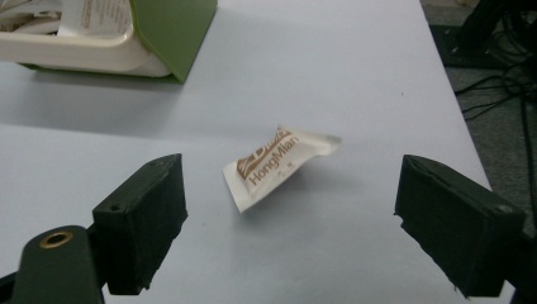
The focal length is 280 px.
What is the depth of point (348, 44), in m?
0.248
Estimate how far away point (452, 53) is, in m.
1.297
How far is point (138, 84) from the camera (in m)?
0.227
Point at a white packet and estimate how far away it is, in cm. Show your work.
Position in the image: (253, 174)
Endpoints: (231, 188), (314, 133)
Size in the image = √((314 − 231)² + (188 − 133)²) = 100 px
Real size ≈ 6.1 cm
Depth = focal length × real size / size in the image = 280 × 6.1 / 100 = 17.1 cm
